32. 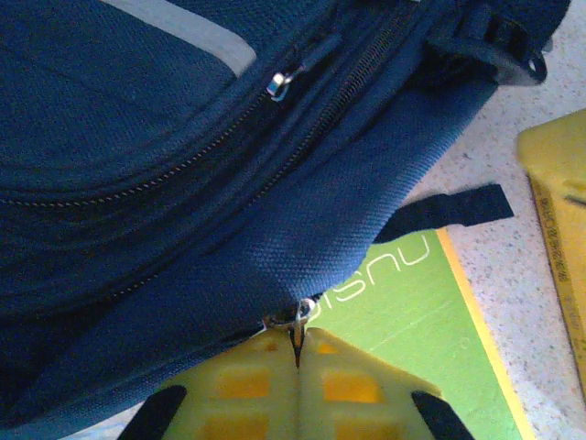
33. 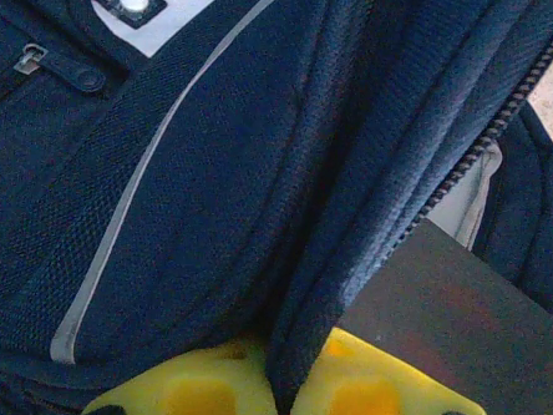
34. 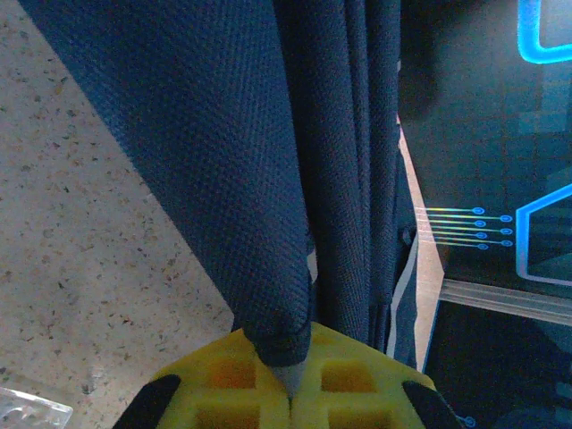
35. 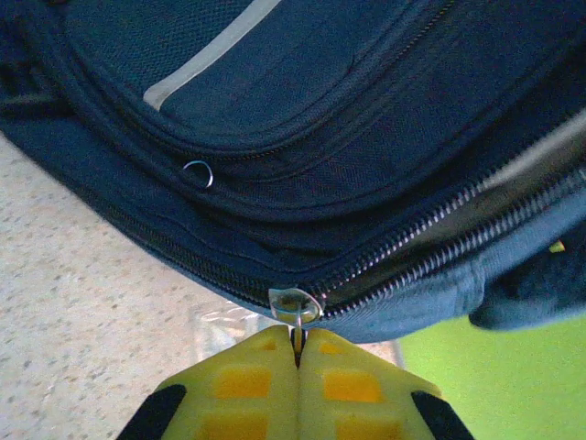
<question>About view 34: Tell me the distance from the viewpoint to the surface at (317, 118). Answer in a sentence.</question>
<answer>The surface at (317, 118) sits about 8.2 cm away.</answer>
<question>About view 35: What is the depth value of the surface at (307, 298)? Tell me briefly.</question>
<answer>Maybe 10.1 cm.</answer>
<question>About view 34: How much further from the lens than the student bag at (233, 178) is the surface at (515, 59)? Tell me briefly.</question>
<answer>31.7 cm more distance.</answer>
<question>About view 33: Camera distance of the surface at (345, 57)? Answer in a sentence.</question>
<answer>That's 7.1 cm.</answer>
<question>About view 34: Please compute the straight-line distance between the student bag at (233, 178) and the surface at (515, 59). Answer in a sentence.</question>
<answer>The distance is about 43.7 cm.</answer>
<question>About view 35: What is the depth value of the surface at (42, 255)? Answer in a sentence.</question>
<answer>It's about 21.5 cm away.</answer>
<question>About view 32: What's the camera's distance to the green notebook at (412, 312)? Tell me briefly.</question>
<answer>21.1 cm or so.</answer>
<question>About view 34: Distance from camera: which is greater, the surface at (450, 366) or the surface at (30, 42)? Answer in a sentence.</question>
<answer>It would be the surface at (450, 366).</answer>
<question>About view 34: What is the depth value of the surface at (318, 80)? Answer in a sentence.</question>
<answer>I'd estimate 7.9 cm.</answer>
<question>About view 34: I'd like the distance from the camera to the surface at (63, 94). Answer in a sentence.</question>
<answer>That's 15.1 cm.</answer>
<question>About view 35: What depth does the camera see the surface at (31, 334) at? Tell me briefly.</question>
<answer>About 20.5 cm.</answer>
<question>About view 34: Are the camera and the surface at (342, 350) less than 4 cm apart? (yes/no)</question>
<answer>no</answer>
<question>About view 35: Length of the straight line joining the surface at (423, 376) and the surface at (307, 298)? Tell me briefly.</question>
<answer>16.7 cm or so.</answer>
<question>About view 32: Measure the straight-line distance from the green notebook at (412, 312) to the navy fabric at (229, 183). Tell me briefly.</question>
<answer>Roughly 14.4 cm in a straight line.</answer>
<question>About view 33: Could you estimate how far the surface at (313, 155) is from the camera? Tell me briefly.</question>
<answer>Approximately 7.2 cm.</answer>
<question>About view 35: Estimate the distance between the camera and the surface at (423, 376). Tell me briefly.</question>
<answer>Somewhere near 22.6 cm.</answer>
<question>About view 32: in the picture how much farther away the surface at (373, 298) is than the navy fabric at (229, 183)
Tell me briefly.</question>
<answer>Roughly 7.8 cm farther from the camera.</answer>
